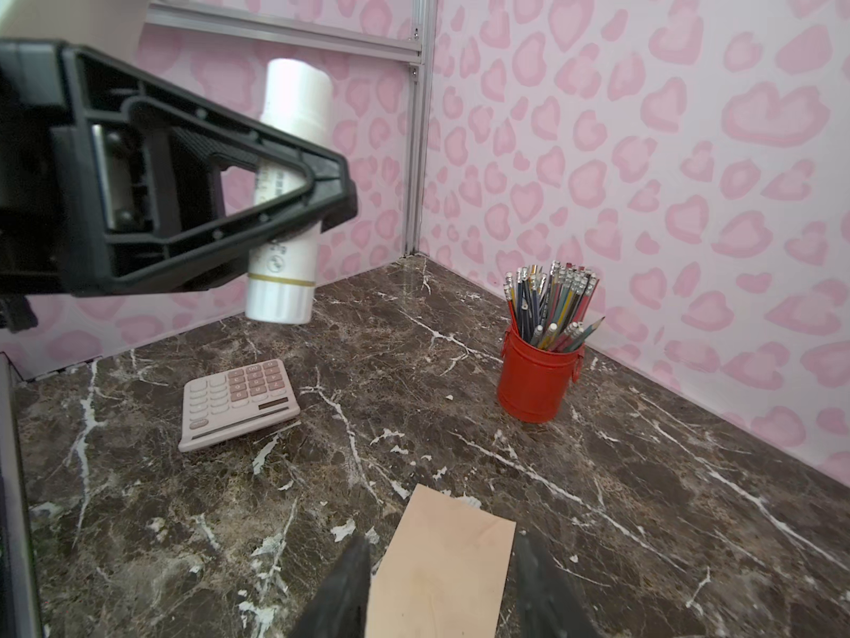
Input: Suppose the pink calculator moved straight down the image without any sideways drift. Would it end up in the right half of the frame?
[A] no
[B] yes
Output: [A] no
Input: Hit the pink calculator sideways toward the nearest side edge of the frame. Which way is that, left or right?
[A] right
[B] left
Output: [B] left
